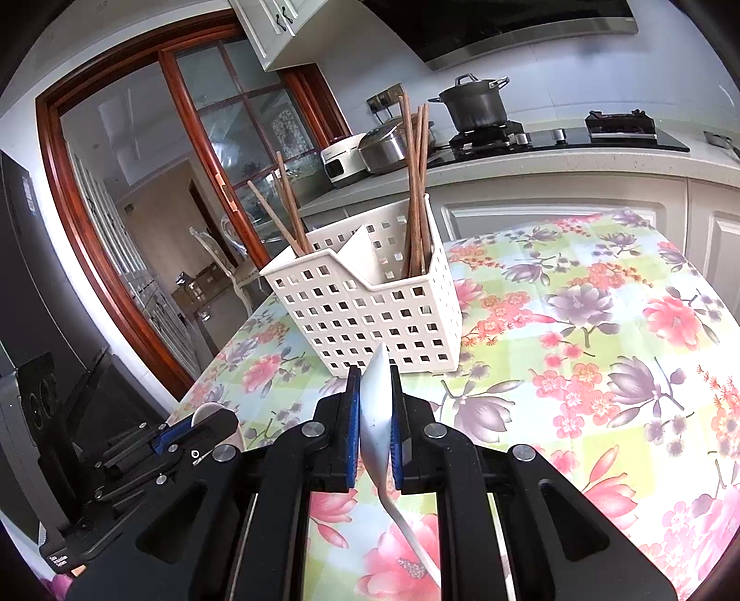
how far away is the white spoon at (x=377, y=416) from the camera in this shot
Maybe 93 mm.
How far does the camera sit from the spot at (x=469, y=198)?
Maybe 694 mm.
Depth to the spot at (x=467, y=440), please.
About 74 mm from the camera.
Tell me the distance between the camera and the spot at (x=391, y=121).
Roughly 1016 mm.
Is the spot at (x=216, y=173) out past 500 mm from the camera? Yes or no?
yes
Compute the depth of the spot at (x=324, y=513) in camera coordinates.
Approximately 183 mm.
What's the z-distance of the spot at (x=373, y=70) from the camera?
The spot at (x=373, y=70) sits about 1113 mm away.
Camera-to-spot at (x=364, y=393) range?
Estimated at 101 mm.
